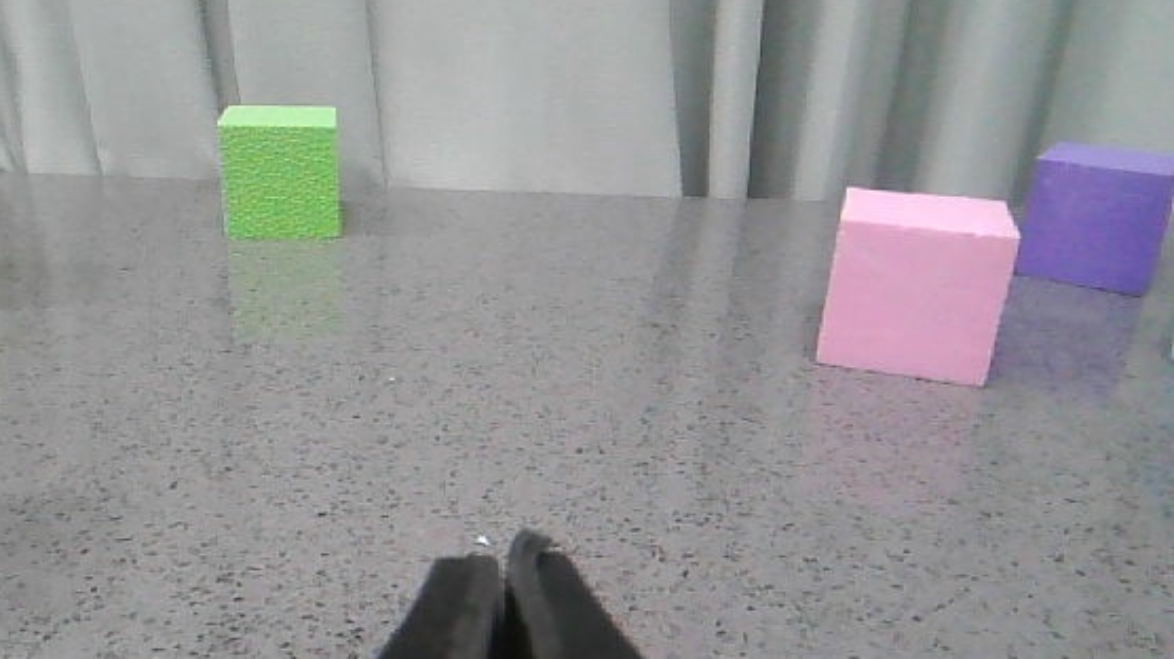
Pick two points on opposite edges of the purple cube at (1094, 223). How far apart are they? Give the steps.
Physical size ≈ 7.5 cm
Endpoints: (1082, 287), (1109, 145)
Apparent size = √((1109 − 1082)² + (287 − 145)²) = 145 px
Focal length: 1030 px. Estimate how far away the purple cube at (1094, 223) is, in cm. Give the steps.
Distance from the camera = focal length × physical size / apparent size = 1030 × 7.5 / 145 = 53.3 cm
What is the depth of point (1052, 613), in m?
0.266
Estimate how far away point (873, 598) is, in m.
0.269
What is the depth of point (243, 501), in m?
0.305
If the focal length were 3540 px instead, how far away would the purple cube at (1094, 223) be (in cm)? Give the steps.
Distance from the camera = focal length × physical size / apparent size = 3540 × 7.5 / 145 = 183.1 cm
